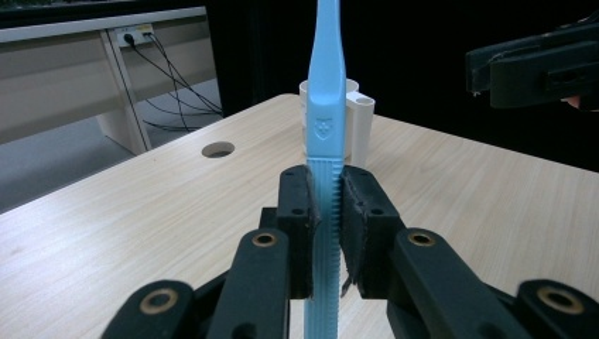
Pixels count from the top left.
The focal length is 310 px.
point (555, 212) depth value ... 32 centimetres
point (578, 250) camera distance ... 28 centimetres
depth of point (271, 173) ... 40 centimetres
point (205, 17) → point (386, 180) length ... 150 centimetres
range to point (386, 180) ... 38 centimetres
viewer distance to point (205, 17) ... 153 centimetres
